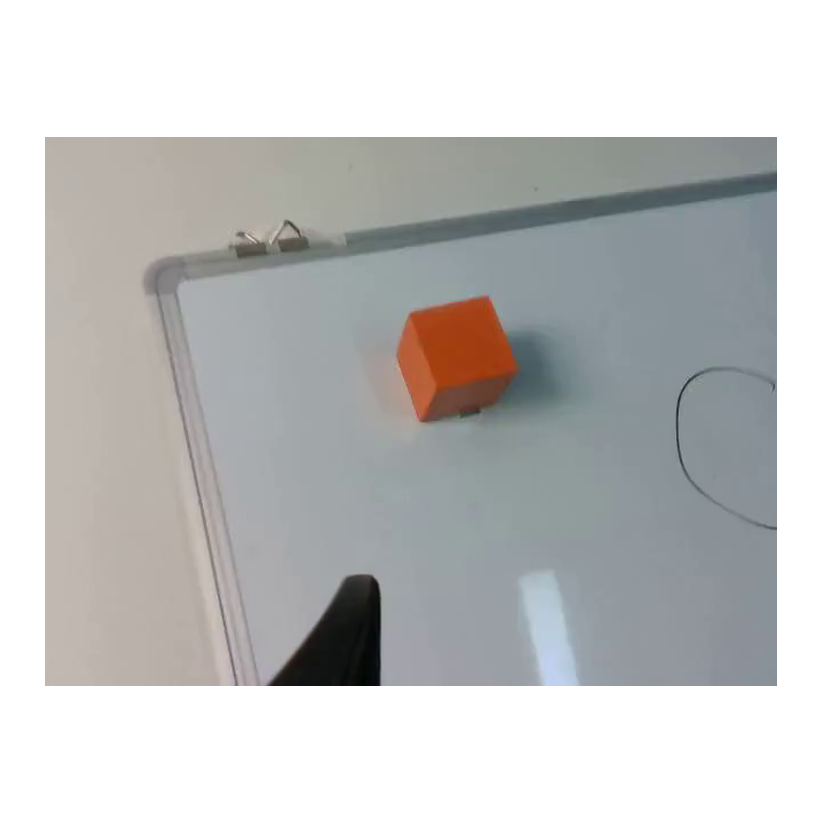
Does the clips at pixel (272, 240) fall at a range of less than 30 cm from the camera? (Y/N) N
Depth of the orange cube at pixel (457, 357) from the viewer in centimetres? 39
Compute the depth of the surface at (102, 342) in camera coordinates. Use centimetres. 41
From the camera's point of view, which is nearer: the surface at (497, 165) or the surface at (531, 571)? surface at (531, 571)
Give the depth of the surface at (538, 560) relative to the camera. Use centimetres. 40
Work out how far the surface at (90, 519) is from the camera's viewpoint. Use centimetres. 37
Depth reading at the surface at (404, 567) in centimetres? 39
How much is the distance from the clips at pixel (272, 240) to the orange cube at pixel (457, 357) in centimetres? 16
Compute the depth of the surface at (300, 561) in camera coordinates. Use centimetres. 38
